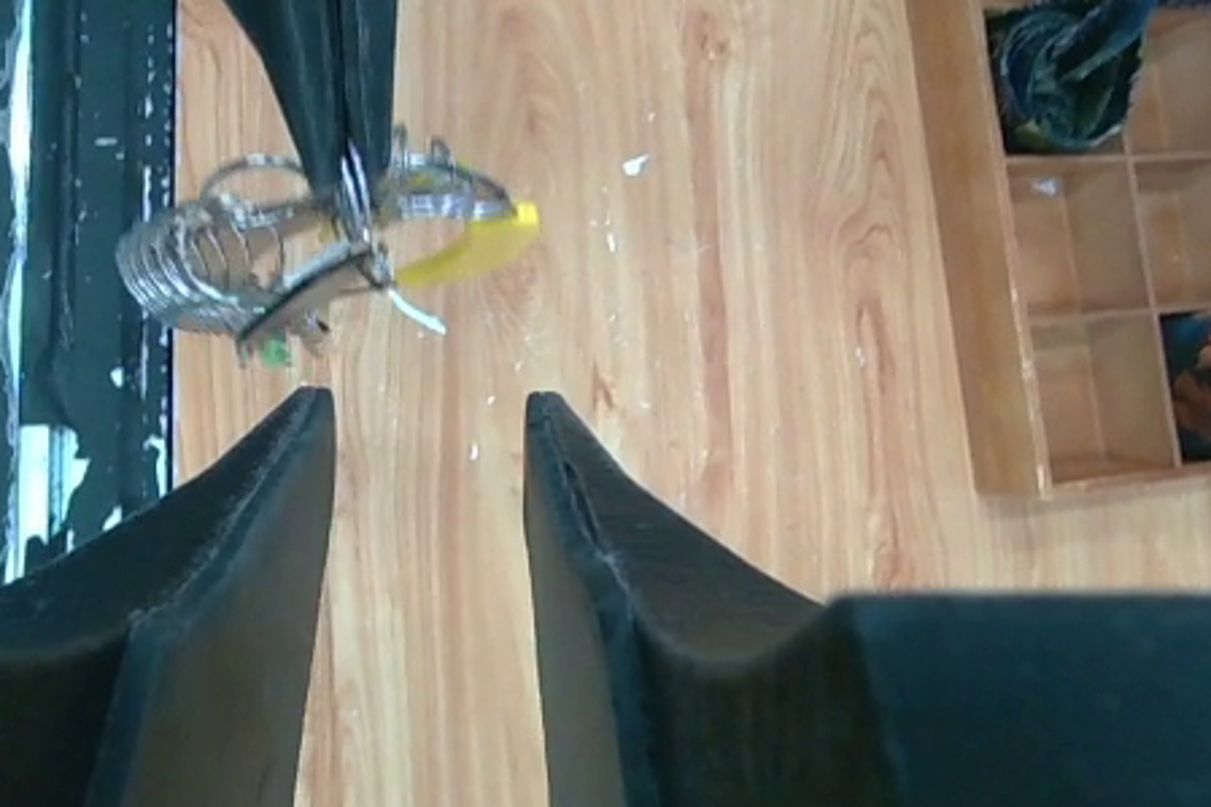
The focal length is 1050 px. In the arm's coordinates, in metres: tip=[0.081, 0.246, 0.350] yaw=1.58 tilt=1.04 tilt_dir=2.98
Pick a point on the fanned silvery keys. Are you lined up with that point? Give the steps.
Fanned silvery keys: at (206, 273)
Where the gripper would land if lowered straight down: (247, 428)
Gap right in the image ≈ -0.029 m
Gap up in the image ≈ 0.030 m
Image right, in the arm's axes = (cos(yaw), sin(yaw)) = (cos(1.58), sin(1.58)) = (-0.009, 1.000)
Image up, in the arm's axes = (-sin(yaw), cos(yaw)) = (-1.000, -0.009)
Move = gap right × image right + gap up × image up = -0.029 × (-0.009, 1.000) + 0.030 × (-1.000, -0.009) = (-0.030, -0.029) m
Target = tip + move = (0.081, 0.246) + (-0.030, -0.029) = (0.051, 0.217) m
Length of the move = √((-0.030)² + (-0.029)²) = 0.042 m
Lined up (within 0.02 m)? 0.042 ≥ 0.02, so no
